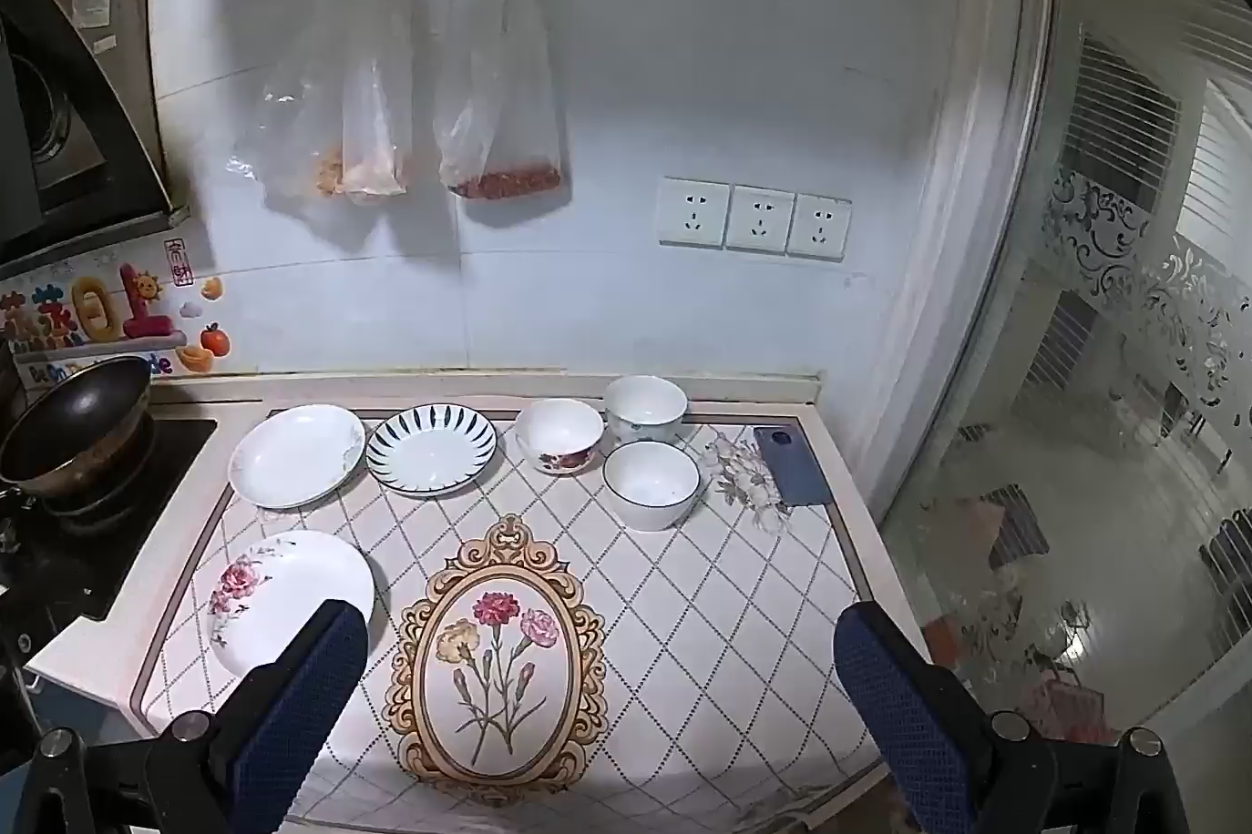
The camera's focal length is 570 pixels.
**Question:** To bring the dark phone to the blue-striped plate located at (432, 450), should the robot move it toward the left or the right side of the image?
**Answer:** left

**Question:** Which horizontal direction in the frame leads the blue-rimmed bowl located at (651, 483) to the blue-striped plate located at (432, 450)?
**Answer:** left

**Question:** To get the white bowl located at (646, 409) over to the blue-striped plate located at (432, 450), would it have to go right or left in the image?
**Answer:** left

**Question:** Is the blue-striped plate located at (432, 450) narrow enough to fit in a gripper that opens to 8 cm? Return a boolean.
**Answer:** False

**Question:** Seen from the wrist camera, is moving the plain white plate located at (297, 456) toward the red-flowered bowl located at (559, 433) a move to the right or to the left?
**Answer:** right

